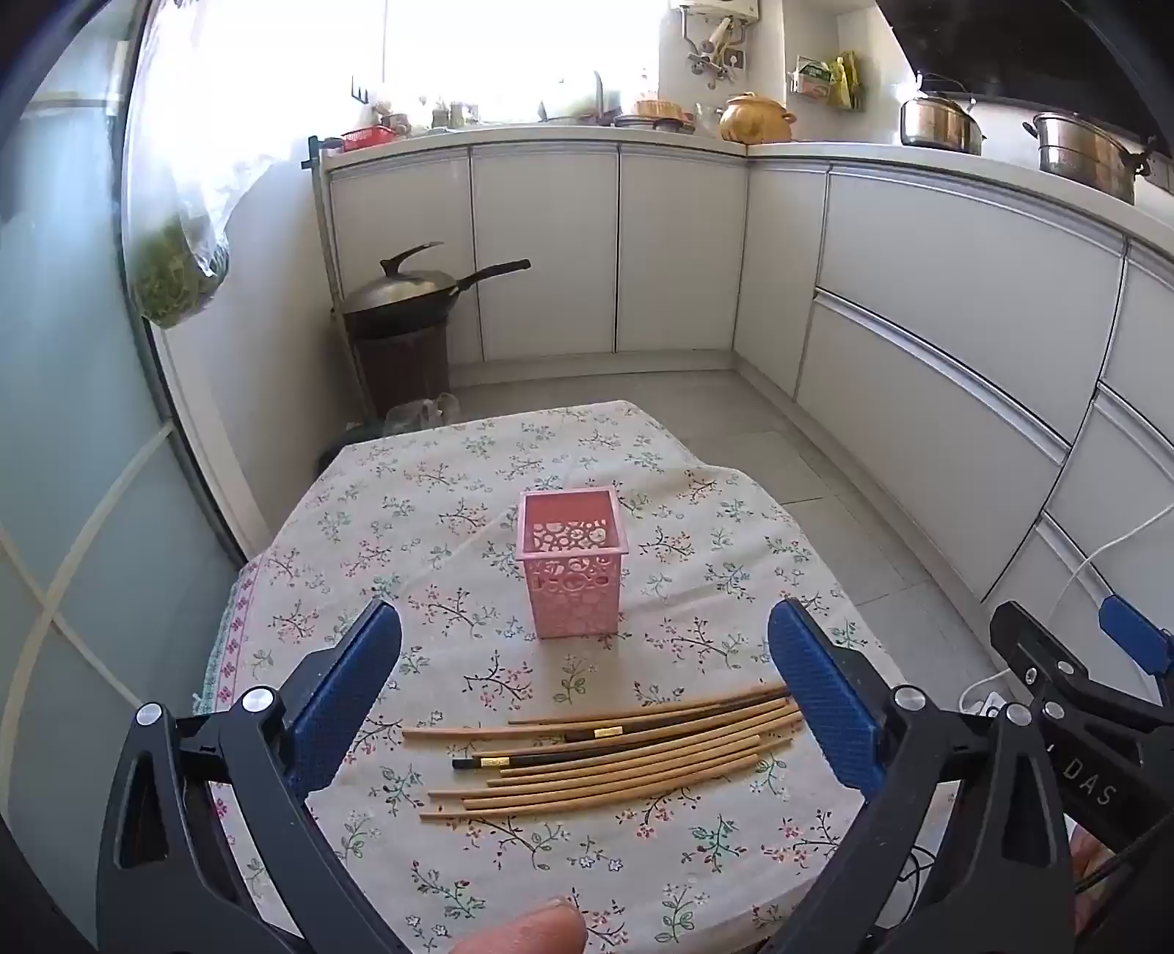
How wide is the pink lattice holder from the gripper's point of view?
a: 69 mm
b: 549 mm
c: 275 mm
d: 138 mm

a

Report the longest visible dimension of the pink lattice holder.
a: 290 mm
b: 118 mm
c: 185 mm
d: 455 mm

b

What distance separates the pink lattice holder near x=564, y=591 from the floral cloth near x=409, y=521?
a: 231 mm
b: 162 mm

a

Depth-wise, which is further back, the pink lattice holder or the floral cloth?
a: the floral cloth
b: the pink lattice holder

a

